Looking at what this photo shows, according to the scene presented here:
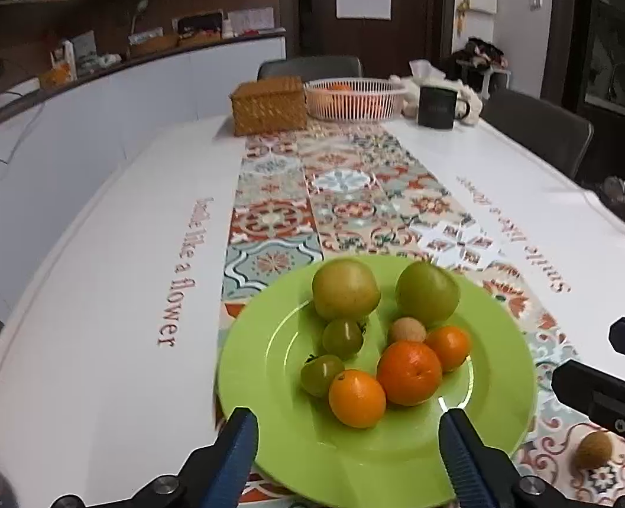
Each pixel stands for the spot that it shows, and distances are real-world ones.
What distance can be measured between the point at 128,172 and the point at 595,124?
2192 mm

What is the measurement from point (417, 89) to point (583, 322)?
2.449 ft

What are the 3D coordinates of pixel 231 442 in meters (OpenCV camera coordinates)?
(-0.025, 0.054, 0.094)

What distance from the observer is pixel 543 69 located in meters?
1.418

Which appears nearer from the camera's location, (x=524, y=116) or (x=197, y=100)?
(x=524, y=116)

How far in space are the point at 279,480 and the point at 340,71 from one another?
4.169ft

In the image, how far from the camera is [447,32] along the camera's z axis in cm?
181.1

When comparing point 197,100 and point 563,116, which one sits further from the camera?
point 197,100

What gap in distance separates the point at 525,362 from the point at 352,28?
227.8 centimetres

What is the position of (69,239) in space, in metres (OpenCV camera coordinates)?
(-0.372, -0.041, 0.470)

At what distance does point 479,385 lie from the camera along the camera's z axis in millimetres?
216

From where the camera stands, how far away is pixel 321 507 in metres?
0.166

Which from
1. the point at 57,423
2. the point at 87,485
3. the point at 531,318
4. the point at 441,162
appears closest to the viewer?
the point at 87,485

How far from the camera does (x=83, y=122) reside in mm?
1272

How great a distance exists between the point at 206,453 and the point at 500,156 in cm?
71.6

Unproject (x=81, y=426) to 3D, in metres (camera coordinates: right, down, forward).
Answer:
(-0.183, 0.120, 0.216)

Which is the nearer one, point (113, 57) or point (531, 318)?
point (531, 318)

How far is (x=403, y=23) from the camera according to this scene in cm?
192.7

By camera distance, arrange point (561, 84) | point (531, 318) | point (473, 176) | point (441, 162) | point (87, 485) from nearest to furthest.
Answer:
point (87, 485) < point (531, 318) < point (473, 176) < point (441, 162) < point (561, 84)

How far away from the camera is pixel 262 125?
752mm

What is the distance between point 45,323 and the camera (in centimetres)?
31.8

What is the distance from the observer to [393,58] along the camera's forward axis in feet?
6.766

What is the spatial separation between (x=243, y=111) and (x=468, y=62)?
1.635 meters
